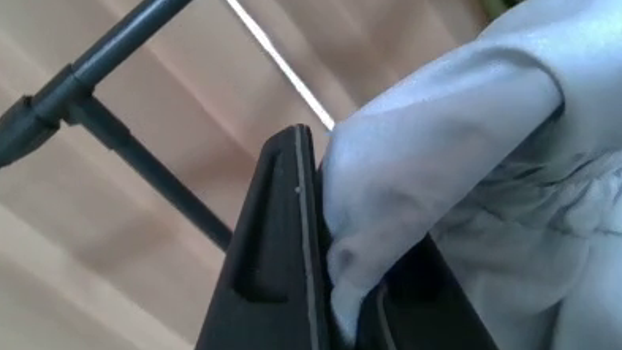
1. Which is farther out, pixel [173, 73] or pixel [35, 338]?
pixel [35, 338]
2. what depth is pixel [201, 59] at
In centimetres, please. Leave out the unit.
61.5
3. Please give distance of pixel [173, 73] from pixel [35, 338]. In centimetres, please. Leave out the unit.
45.9
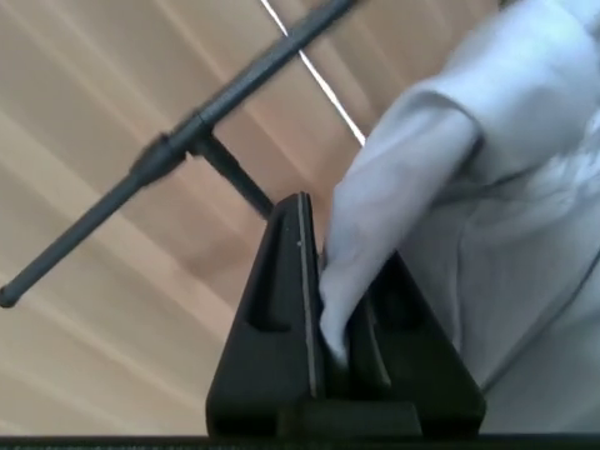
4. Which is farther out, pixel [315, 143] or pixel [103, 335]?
pixel [103, 335]
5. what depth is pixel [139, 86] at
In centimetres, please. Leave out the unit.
57.0
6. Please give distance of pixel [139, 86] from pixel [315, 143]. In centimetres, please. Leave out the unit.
27.5
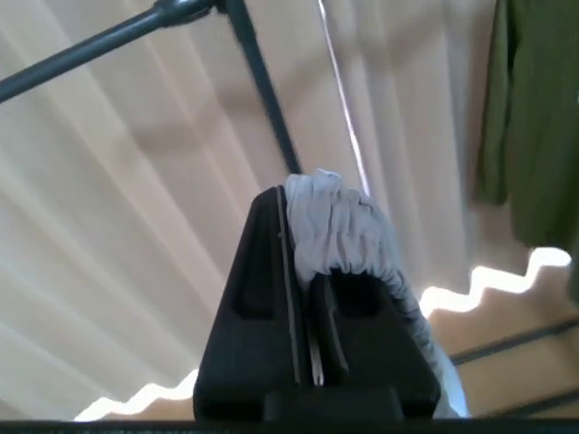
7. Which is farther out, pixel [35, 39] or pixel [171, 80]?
pixel [171, 80]
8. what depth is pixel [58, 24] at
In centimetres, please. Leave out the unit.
54.3
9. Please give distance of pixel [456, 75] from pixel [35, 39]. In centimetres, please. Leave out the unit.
71.6
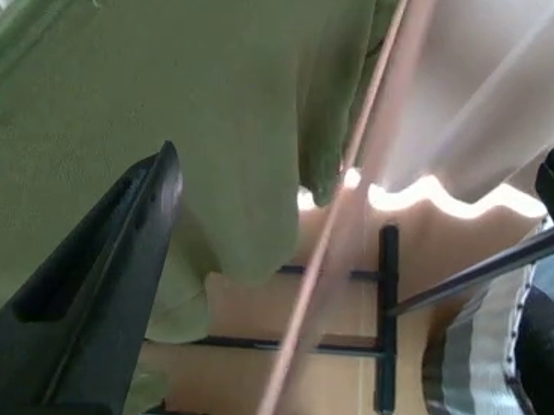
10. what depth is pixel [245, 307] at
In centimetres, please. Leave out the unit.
104.8
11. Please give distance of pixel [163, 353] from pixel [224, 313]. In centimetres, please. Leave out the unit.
14.1
